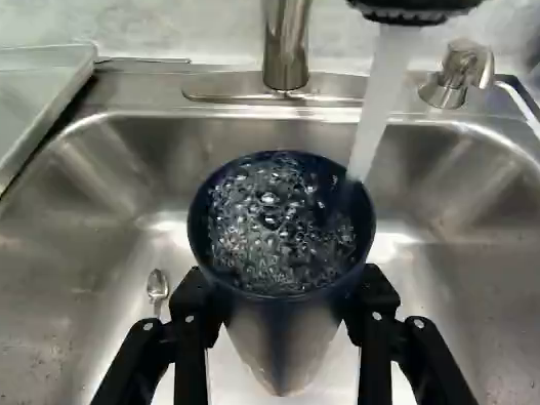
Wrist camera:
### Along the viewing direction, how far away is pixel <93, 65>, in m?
0.331

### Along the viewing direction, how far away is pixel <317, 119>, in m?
0.287

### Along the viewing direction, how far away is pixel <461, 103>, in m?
0.282

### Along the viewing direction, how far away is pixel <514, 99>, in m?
0.288

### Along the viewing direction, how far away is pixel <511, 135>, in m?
0.258

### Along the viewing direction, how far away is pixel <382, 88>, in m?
0.084

